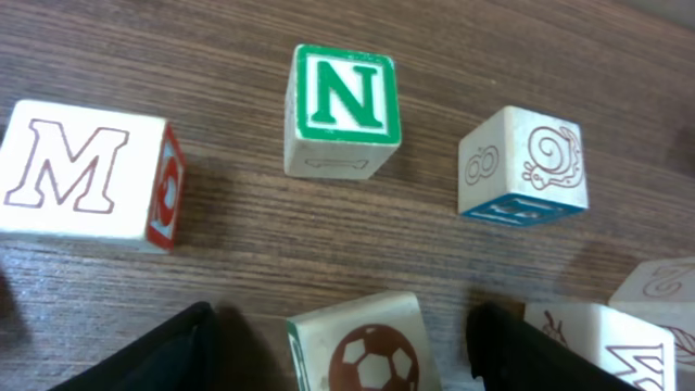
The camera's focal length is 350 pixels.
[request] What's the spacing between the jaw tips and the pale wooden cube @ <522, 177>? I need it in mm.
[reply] 69 millimetres
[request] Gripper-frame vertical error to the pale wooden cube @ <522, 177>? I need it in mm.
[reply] 29 millimetres up
